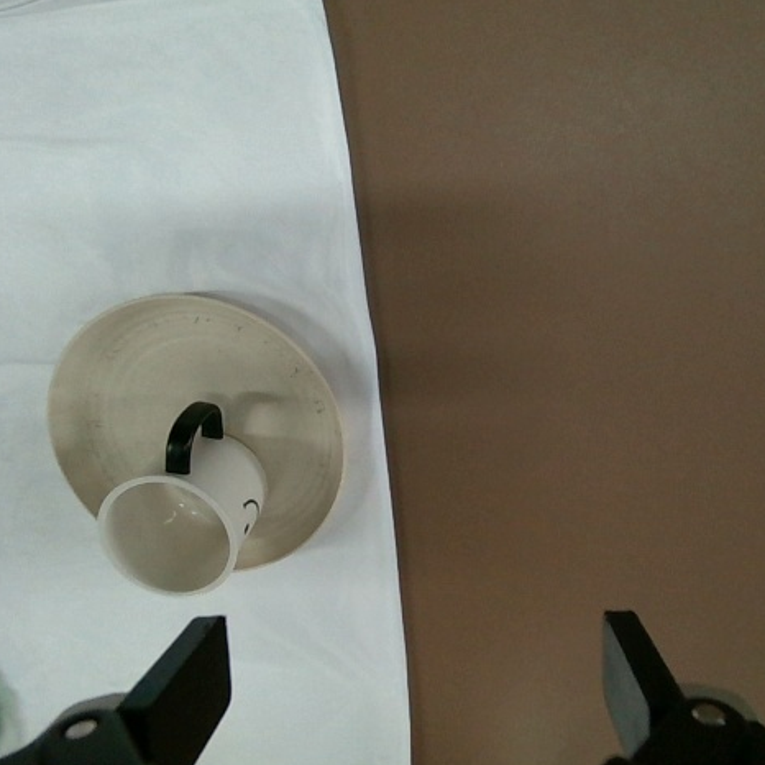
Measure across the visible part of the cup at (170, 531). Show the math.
Real span ≈ 11.8 cm
Opposite edges: (130, 577), (245, 449)
Apparent span = √((245 − 130)² + (577 − 449)²) = 172 px
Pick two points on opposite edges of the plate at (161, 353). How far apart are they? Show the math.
Real span ≈ 22.9 cm
Opposite edges: (55, 371), (342, 474)
Apparent span = √((342 − 55)² + (474 − 371)²) = 305 px
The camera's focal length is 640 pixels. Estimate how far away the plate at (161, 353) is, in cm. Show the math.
Distance from the camera = focal length × real span / apparent span = 640 × 22.9 / 305 = 48.1 cm
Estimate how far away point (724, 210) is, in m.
0.431
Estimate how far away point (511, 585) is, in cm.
53.5
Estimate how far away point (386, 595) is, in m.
0.540
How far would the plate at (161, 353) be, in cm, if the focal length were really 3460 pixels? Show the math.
Distance from the camera = focal length × real span / apparent span = 3460 × 22.9 / 305 = 259.8 cm
